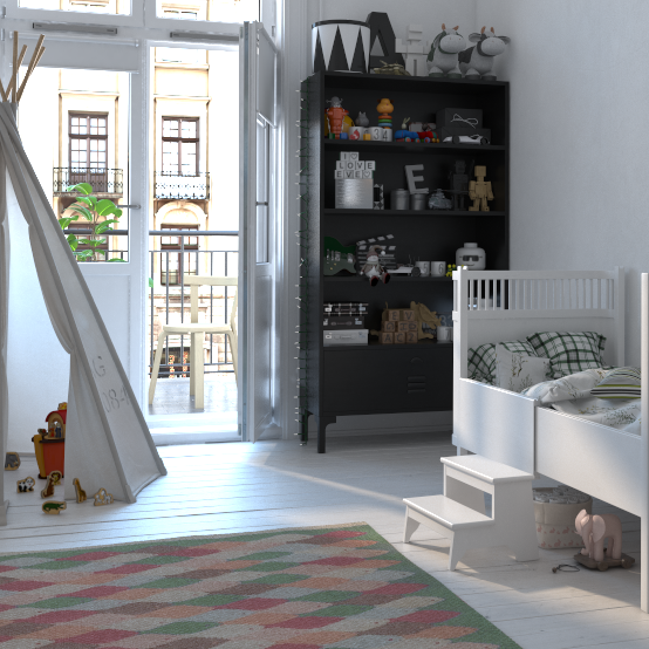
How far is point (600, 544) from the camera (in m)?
2.861
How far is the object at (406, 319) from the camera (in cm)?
491.1
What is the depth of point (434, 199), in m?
4.824
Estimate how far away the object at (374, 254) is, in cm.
490.2
